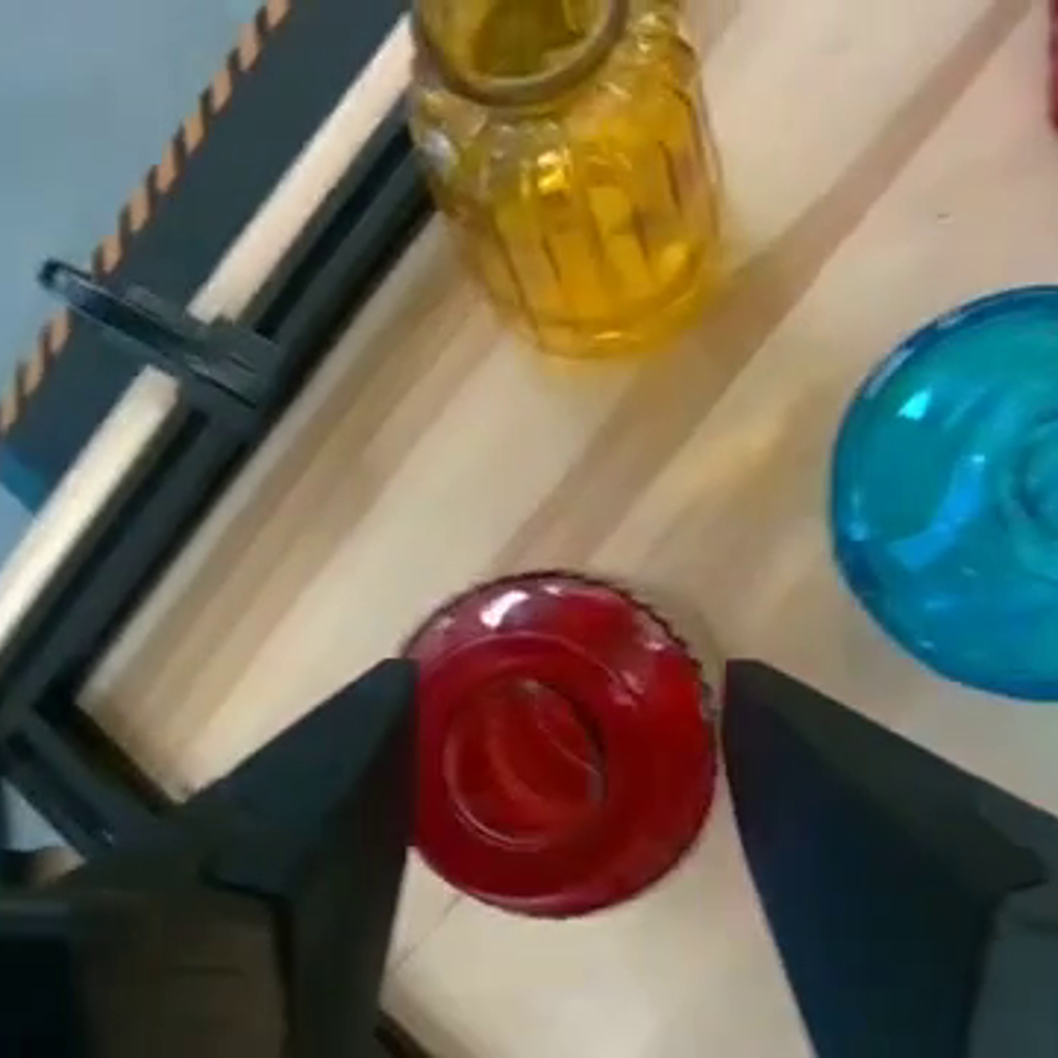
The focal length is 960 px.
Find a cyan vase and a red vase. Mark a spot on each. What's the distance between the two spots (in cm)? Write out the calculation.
Cyan vase: pixel (1056, 486), depth: about 14.3 cm
Red vase: pixel (551, 745), depth: about 12.5 cm
Offset in the image plane: about 8.5 cm
Depth offset = 14.3 - 12.5 = 1.8 cm
Distance = sqrt(offset in the image plane^2 + depth offset^2) = sqrt(8.5^2 + 1.8^2) = 8.7 cm
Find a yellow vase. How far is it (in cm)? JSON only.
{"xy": [565, 148], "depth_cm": 16.4}
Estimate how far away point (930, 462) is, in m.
0.151
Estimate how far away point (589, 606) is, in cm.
13.2
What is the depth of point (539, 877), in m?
0.124
